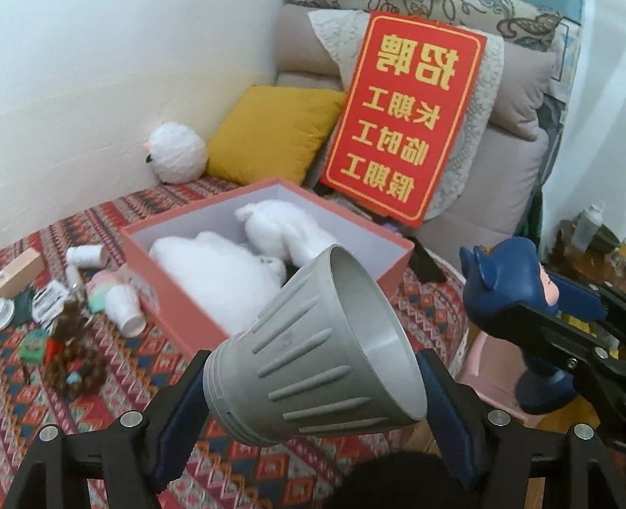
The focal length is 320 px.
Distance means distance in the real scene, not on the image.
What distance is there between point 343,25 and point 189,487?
985 millimetres

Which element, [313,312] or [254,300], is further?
[254,300]

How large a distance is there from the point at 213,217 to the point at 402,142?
1.520ft

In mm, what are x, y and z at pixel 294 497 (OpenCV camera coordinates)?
(-21, 257, 265)

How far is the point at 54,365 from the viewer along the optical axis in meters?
0.302

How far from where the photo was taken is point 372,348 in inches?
3.99

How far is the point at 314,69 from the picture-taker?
32.93 inches

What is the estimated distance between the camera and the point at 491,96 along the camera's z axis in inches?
21.69

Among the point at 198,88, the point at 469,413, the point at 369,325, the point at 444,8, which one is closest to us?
the point at 469,413

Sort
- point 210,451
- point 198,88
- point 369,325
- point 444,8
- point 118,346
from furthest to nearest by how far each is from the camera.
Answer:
1. point 198,88
2. point 444,8
3. point 118,346
4. point 210,451
5. point 369,325

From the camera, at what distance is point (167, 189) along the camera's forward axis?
77.2 cm

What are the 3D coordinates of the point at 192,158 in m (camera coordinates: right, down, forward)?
(-0.325, -0.260, 0.786)

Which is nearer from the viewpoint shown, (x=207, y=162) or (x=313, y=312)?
(x=313, y=312)

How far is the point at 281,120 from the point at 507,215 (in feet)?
2.094

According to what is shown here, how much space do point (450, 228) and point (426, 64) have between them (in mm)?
407

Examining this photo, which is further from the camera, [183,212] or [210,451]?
[183,212]

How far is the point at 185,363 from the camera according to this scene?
378 mm

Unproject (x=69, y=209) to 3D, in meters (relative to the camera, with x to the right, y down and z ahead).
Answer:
(-0.644, -0.123, 0.653)

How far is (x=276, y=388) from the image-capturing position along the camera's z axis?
0.072 m

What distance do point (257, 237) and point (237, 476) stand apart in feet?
1.139

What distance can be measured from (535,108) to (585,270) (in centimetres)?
60.5

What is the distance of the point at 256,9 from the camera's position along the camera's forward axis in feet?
2.564

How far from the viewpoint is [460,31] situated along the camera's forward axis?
1.727ft
